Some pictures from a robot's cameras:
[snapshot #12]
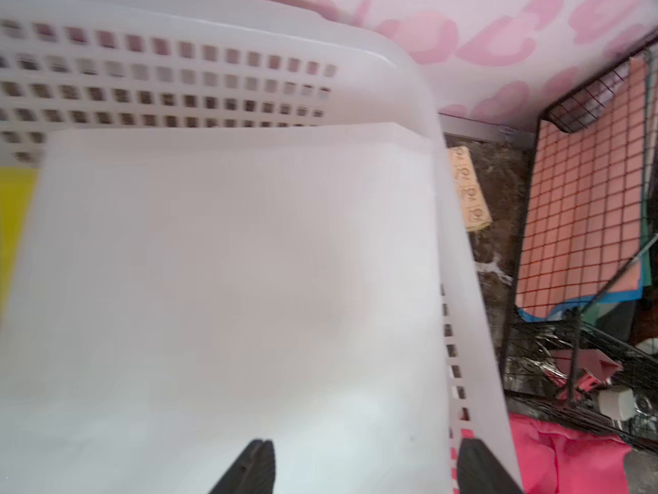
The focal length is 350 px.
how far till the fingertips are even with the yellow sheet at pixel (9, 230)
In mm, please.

About 102 millimetres, forward only.

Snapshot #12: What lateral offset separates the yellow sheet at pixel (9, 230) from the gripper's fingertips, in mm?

Should be 184 millimetres left.

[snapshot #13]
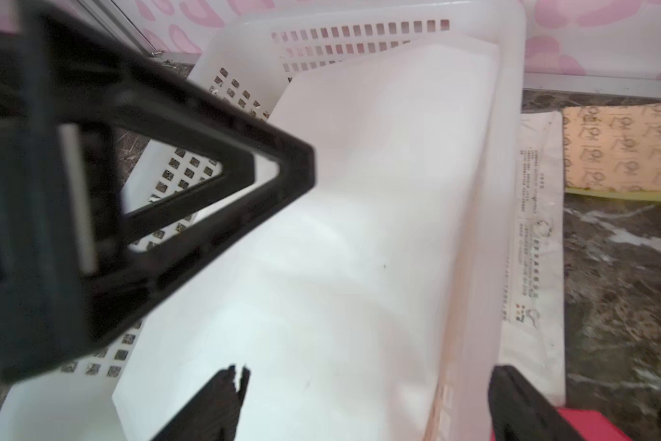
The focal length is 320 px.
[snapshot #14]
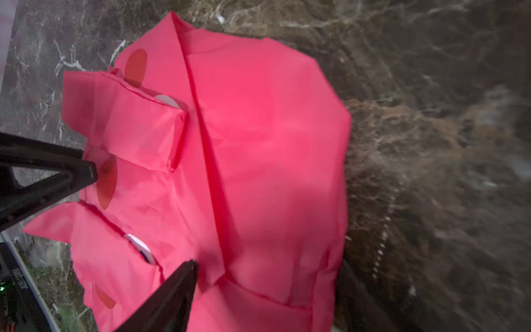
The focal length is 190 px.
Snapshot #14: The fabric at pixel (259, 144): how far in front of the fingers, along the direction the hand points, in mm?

It's 36 millimetres.

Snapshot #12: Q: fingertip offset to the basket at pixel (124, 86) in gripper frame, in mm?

That's 115 millimetres left, 82 millimetres up and 118 millimetres forward.

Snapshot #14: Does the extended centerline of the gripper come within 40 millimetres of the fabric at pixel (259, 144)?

Nope

